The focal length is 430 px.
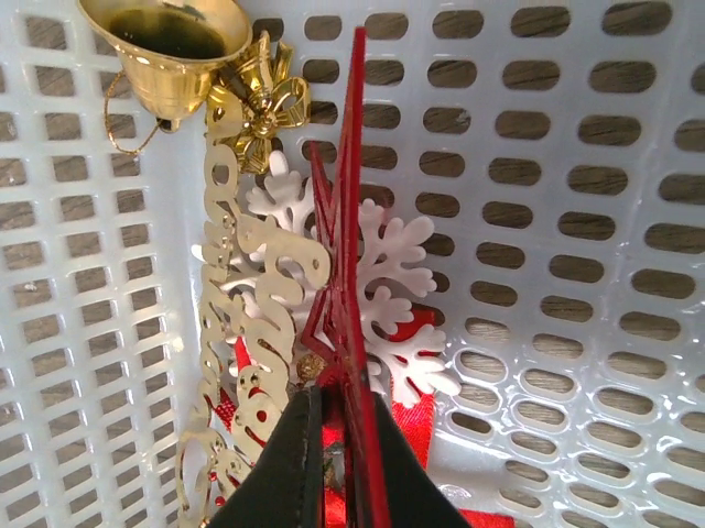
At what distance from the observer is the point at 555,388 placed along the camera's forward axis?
0.10 metres

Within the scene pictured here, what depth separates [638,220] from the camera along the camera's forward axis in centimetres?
8.5

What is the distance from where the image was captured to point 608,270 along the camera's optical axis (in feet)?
0.30

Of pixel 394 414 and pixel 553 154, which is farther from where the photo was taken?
pixel 394 414

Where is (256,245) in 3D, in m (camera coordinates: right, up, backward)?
(-0.027, 0.005, -0.122)

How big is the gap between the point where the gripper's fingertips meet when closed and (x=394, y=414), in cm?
2.7

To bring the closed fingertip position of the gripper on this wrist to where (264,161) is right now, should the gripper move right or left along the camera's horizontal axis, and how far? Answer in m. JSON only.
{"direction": "left", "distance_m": 0.025}

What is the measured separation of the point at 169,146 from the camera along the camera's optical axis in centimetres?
11.9

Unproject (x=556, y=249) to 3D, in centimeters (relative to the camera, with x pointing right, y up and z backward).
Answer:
(4.5, 0.3, -9.3)

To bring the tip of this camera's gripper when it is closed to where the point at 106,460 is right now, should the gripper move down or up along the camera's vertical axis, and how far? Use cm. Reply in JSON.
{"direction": "down", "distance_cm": 2.7}

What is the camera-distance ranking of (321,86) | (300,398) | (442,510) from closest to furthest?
(442,510) → (300,398) → (321,86)

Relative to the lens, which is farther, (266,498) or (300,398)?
(300,398)

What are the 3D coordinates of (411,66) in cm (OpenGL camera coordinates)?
(1.4, 4.4, -9.5)

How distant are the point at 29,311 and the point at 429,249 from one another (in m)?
0.10

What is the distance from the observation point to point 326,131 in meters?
0.11

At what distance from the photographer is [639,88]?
78 millimetres

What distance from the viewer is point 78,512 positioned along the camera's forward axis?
0.13 m

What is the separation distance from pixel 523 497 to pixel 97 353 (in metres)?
0.13

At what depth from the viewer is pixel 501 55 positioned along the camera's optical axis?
0.09 m

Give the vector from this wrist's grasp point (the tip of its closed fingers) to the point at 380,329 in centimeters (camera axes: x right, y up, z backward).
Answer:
(0.6, 1.7, -1.8)

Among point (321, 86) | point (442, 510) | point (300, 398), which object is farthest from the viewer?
point (321, 86)

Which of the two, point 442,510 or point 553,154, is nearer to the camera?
point 442,510

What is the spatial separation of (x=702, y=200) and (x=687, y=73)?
2.3 cm

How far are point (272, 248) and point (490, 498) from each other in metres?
0.09

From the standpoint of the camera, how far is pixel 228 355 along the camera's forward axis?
0.14m

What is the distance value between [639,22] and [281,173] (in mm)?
82
